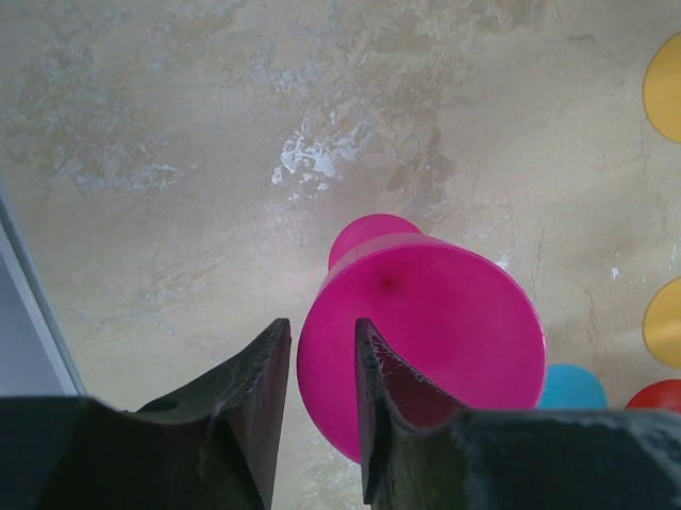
Now find how far the point at (372,132) is from the point at (569,260). Measure in mm. No need to be exact.
169 millimetres

Find out if the point at (16,240) is farther than 200 millimetres from the camera
Write 1 for yes and 0 for no.
1

Camera-to-point at (602,258) range, in mm? No need to be exact.
297 millimetres

How distant is the point at (295,266) from the point at (16,240), in mm? No need to be exact.
206 millimetres

distance camera the point at (569,370)
Measure in mm. No need to be exact.
313 millimetres

